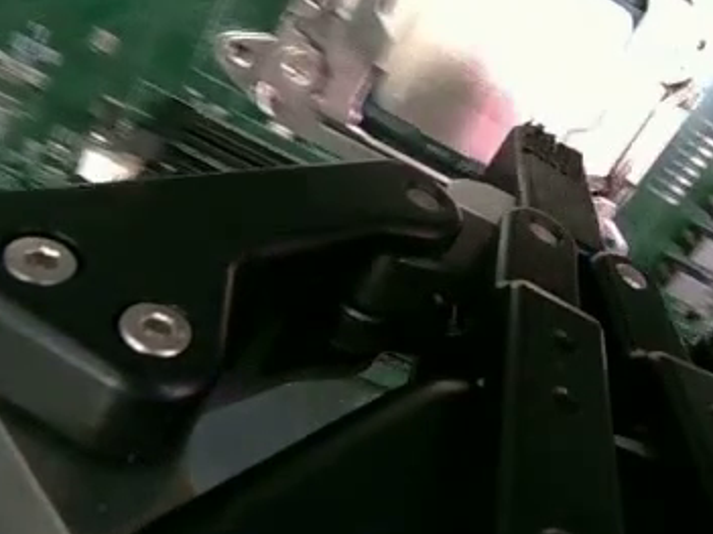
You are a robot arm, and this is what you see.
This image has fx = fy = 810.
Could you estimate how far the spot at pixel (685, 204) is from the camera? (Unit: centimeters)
Around 18 centimeters.

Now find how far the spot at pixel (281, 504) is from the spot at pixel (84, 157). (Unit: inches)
Around 5 inches.

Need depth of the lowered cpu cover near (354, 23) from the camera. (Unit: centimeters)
Around 16 centimeters.

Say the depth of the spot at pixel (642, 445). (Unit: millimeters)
Around 95 millimeters.

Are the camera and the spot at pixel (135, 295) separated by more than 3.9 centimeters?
Yep.

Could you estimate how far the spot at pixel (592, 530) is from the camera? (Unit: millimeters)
Around 70 millimeters.

